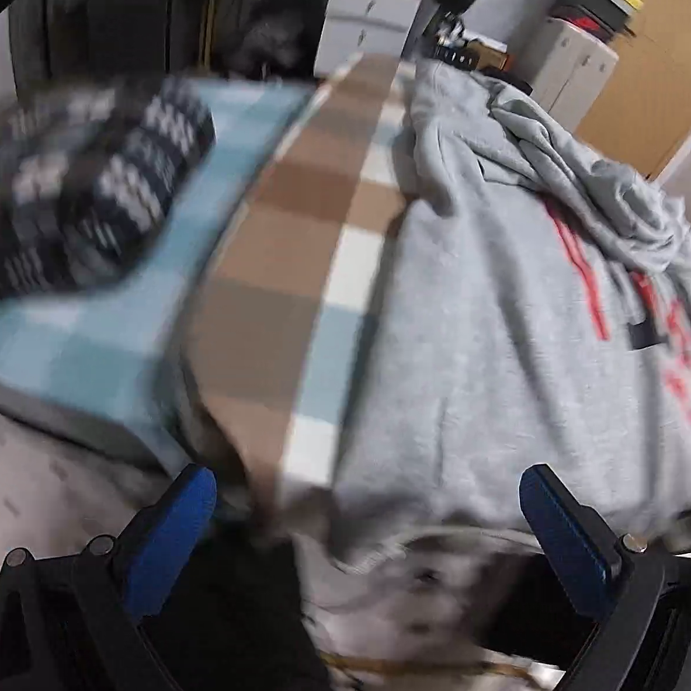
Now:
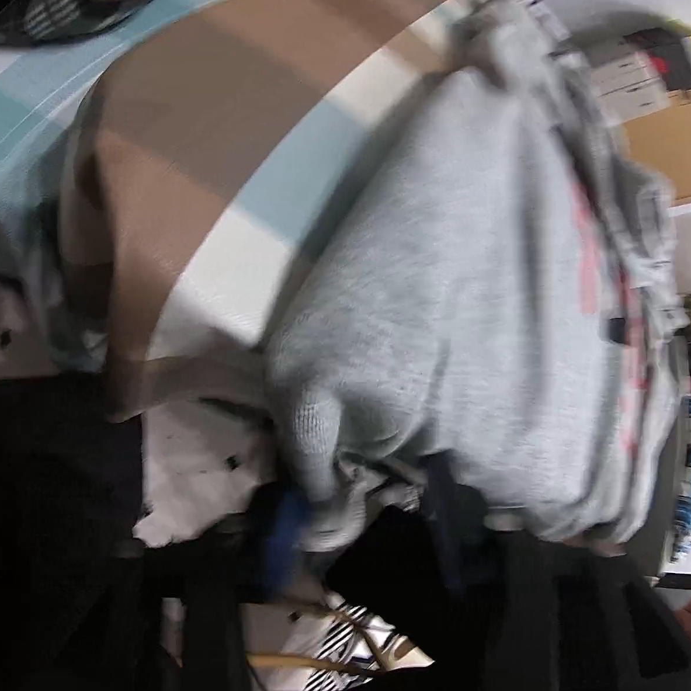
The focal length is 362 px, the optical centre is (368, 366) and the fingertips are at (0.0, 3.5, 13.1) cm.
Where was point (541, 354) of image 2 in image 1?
[549, 411]
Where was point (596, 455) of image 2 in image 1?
[650, 458]
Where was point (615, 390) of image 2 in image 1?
[655, 392]
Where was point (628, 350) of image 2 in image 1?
[667, 342]
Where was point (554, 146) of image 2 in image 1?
[526, 198]
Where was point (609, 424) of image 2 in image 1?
[656, 426]
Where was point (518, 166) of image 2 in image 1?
[487, 256]
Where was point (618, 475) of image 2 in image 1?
out of view
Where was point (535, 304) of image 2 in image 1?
[532, 373]
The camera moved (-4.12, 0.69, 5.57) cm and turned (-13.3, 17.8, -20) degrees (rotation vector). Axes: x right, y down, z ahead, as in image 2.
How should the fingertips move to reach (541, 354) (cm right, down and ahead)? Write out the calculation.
In image 1: (549, 411)
Lens distortion: significant, but it mostly cancels in the depth
Without the rotation = (549, 411) rotated by (13.3, -17.8, 20) degrees = (415, 362)
Parallax in x = 415 - 541 = -126 px
Pixels from centre = 415 - 368 = 47 px
Depth = (focal length · move right - pixels from centre · move ahead) / parallax = (362 · (-4.12) - 47 · 5.57) / (-126) = (-1491.44 - 261.79) / (-126) = -1753.23 / (-126) = 13.9 cm
Right of the camera ≈ 7.2 cm
Down from the camera ≈ -0.5 cm
Offset = (right, down, depth) - fingertips = (7.2, -0.5, 13.9) - (0.0, 3.5, 13.1) = (7.2, -4.0, 0.8) cm
Between the fingers? no
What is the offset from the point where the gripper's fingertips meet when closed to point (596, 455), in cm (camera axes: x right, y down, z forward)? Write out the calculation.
In image 1: (650, 458)
Lens distortion: too large to triangulate
Depth ≈ 18.9 cm
Right of the camera ≈ 14.2 cm
Down from the camera ≈ 5.6 cm
Offset = (right, down, depth) - fingertips = (14.2, 5.6, 18.9) - (0.0, 3.5, 13.1) = (14.2, 2.1, 5.8) cm
Between the fingers? no
